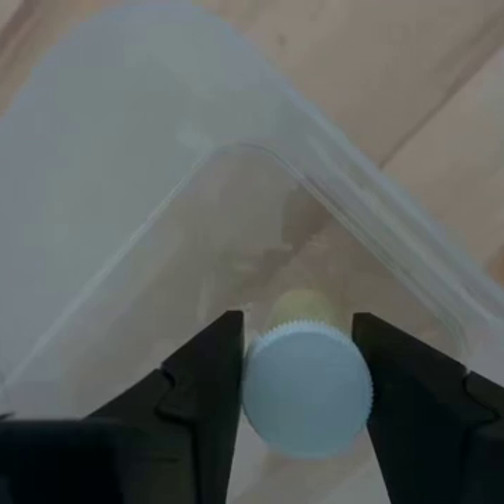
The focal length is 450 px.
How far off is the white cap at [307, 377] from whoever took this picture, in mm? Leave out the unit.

86

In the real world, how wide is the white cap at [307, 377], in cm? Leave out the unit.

2.5

